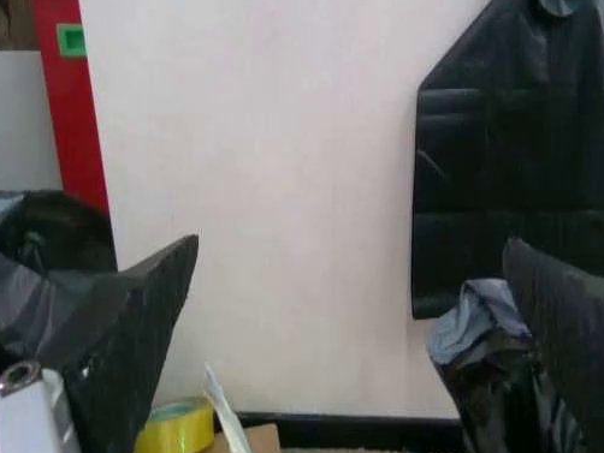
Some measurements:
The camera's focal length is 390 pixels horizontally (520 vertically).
> What distance is point (318, 421) from the camera at?
643 millimetres
> how far away is point (363, 249) from the camera in this shot
571 millimetres
> garbage bag visible?
Yes
